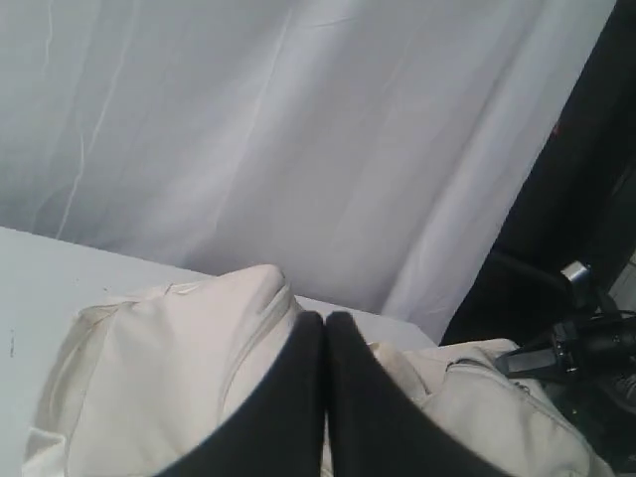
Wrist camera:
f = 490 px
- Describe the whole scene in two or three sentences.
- Crumpled cream-coloured fabric lies on a white surface in front of a hanging white sheet. Dark gripper fingers rise from the bottom of the view, and another black mechanical device reaches in from the right. The area beyond the sheet on the right is mostly dark.
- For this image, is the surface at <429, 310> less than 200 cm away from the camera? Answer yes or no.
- Yes
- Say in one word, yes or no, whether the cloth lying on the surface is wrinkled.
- Yes
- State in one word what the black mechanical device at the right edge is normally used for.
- Gripping
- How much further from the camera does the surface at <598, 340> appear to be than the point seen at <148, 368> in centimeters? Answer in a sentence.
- Subtracting the depth of the point seen at <148, 368> from that of the surface at <598, 340> gives 11.3 cm.
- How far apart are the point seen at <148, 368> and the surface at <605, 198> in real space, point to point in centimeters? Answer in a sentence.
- The surface at <605, 198> lies at a distance from the point seen at <148, 368> of about 139.8 cm.
